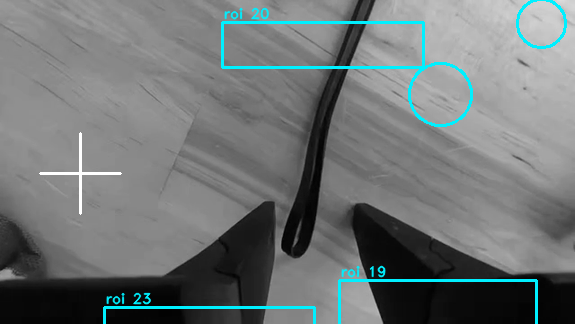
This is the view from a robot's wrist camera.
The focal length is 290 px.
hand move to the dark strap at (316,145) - 2 millimetres to the left, 26 millimetres up, 1 millimetre forward
